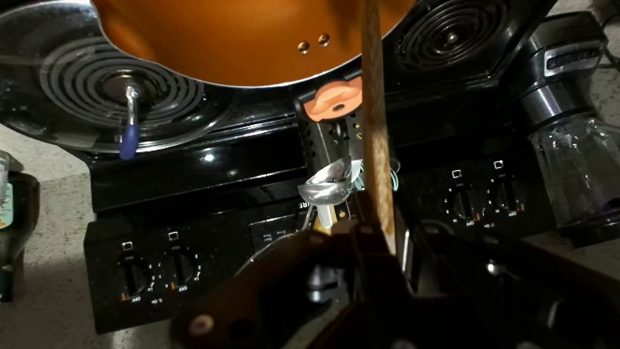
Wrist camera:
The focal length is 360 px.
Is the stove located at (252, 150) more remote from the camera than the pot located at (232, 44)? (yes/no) Yes
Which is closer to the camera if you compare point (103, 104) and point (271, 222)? Point (103, 104)
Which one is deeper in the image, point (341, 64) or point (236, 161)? Point (236, 161)
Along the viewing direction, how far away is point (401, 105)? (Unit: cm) About 65.1 cm
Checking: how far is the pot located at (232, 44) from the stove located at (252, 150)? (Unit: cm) About 32.3 cm
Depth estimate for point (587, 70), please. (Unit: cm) About 62.3 cm
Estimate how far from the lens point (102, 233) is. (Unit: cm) About 57.3 cm
